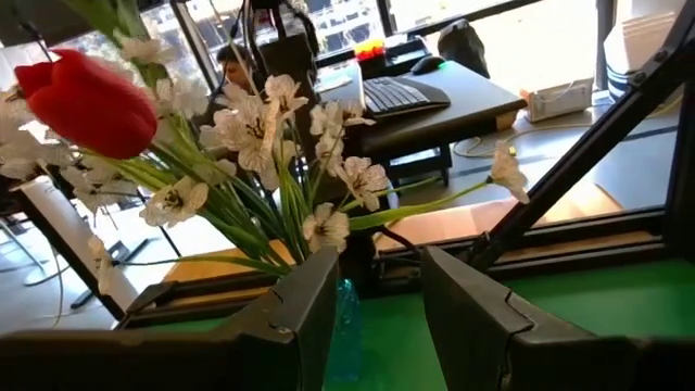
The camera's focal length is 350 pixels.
the keyboard located at [396, 97]/pixel [662, 209] closer to camera = Pixel [662, 209]
the desk located at [436, 114]/pixel [662, 20] closer to camera = The desk located at [436, 114]
pixel [590, 58]/pixel [373, 49] closer to camera = Pixel [373, 49]
pixel [449, 217]/pixel [483, 51] closer to camera = Pixel [449, 217]
